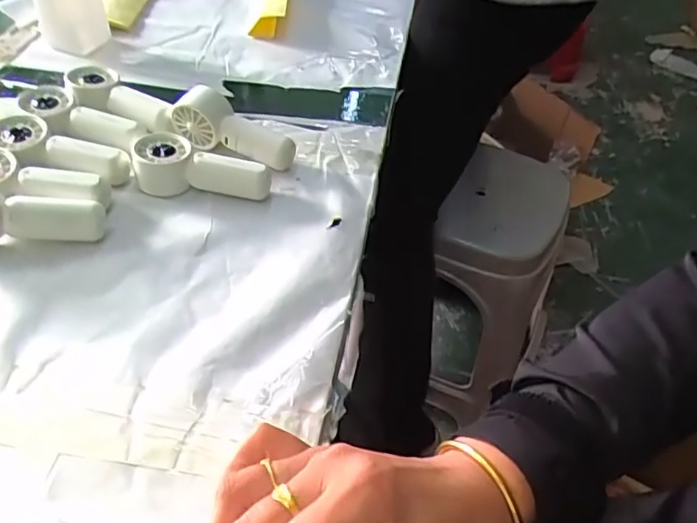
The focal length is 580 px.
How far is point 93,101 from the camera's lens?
20.82 inches

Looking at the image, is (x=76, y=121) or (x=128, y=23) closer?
(x=76, y=121)

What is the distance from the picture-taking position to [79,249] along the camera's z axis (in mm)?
428

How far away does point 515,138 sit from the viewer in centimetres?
141.0

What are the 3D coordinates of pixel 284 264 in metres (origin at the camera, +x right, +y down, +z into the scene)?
(-0.048, 0.002, 0.436)

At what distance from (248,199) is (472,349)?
934 millimetres

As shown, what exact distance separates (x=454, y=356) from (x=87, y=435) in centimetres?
102.2

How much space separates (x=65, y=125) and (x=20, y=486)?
12.08 inches

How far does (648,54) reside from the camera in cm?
227.3

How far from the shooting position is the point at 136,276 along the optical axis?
0.415 metres

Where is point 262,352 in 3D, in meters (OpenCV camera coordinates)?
(-0.056, 0.059, 0.379)

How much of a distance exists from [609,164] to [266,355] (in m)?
1.675

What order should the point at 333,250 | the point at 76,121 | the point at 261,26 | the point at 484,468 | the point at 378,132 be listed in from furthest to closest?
the point at 261,26 > the point at 378,132 > the point at 76,121 > the point at 333,250 > the point at 484,468

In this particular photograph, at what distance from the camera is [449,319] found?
1361mm

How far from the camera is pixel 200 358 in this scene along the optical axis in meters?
0.372

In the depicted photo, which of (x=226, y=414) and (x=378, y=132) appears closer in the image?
(x=226, y=414)

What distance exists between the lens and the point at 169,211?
0.468 metres

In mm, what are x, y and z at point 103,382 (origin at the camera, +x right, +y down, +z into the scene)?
(-150, 74, 357)

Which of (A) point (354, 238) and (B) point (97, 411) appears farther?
(A) point (354, 238)

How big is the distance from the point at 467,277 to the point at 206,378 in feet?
2.005

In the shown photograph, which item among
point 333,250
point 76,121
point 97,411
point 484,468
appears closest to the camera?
point 484,468

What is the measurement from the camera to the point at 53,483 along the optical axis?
310 millimetres

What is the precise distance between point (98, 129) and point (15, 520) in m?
0.320
